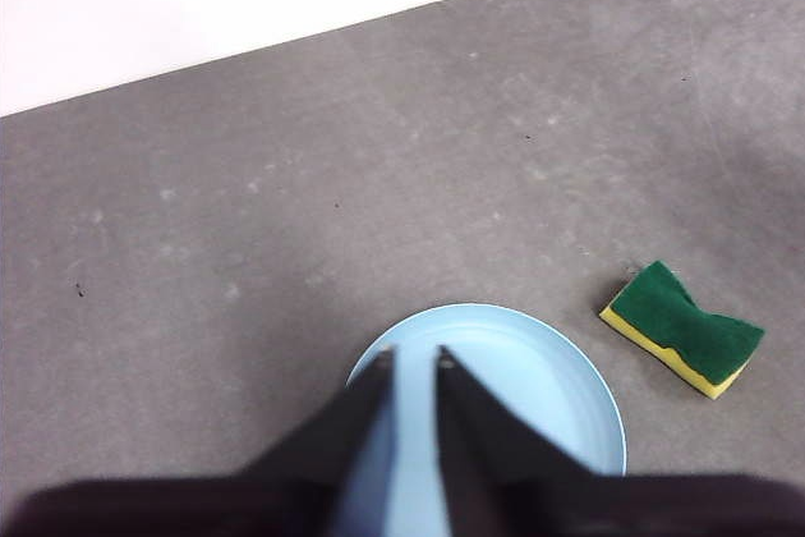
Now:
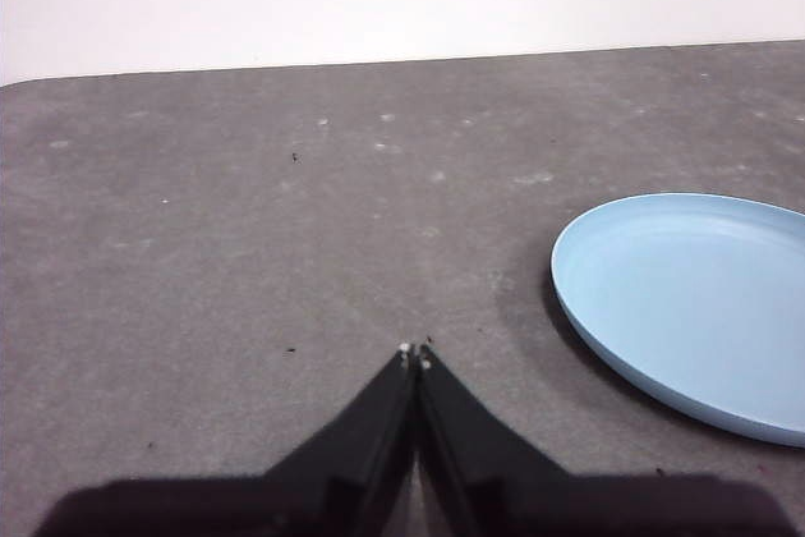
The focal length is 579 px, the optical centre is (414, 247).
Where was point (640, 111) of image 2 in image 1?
[415, 136]
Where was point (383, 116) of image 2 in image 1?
[164, 194]
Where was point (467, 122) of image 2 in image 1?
[252, 186]
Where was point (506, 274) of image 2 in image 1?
hidden
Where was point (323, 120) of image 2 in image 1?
[98, 214]
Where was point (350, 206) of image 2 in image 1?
[152, 363]
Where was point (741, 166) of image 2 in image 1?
[496, 213]
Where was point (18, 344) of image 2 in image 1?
out of view
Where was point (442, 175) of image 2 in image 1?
[236, 289]
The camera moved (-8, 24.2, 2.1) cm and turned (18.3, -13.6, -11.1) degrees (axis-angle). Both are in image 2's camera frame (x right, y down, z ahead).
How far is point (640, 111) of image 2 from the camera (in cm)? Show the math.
In image 1: (415, 136)
Lens distortion: small
Corrected for the turn = (415, 136) rotated by (-18.3, 13.6, 11.1) degrees = (559, 338)
Disparity in y = 338 − 111 = 227 px
Pixels from centre = 338 − 247 = 91 px
Depth = (focal length × move down − pixels from centre × move ahead) ÷ disparity = (579 × 24.2 − 91 × 2.1) ÷ 227 = (14011.8 − 191.1) ÷ 227 = 13820.7 ÷ 227 = 60.9 cm
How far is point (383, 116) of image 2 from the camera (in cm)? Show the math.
In image 1: (164, 194)
Lens distortion: small
Corrected for the turn = (164, 194) rotated by (-18.3, 13.6, 11.1) degrees = (309, 346)
Disparity in y = 346 − 116 = 230 px
Pixels from centre = 346 − 247 = 99 px
Depth = (focal length × move down − pixels from centre × move ahead) ÷ disparity = (579 × 24.2 − 99 × 2.1) ÷ 230 = (14011.8 − 207.9) ÷ 230 = 13803.9 ÷ 230 = 60.0 cm
